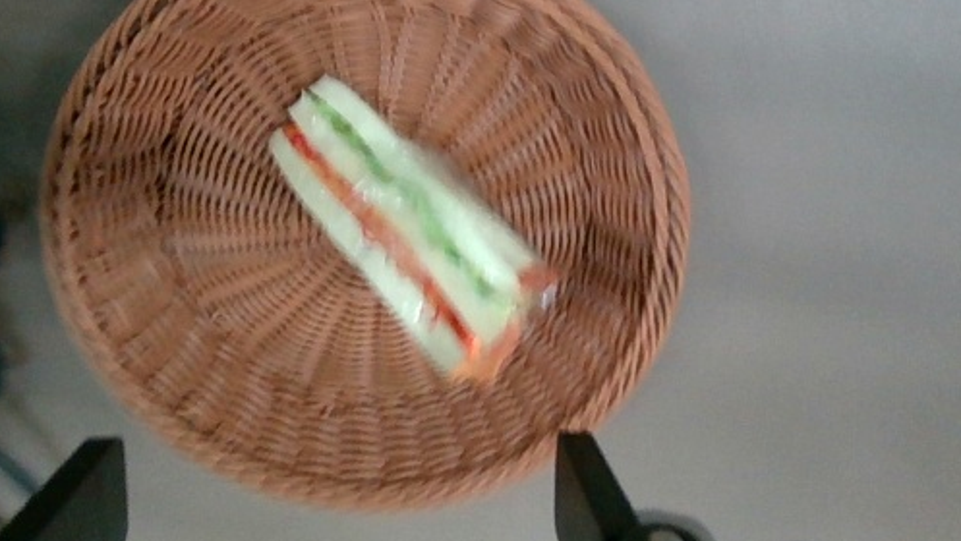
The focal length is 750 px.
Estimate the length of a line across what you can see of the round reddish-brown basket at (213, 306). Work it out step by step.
True span ≈ 28.8 cm
Edges: (43, 214), (687, 214)
Span in pixels = 687 - 43 = 644 px
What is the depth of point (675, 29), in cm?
36.4
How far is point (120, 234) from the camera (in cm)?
35.7
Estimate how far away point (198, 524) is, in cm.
45.2
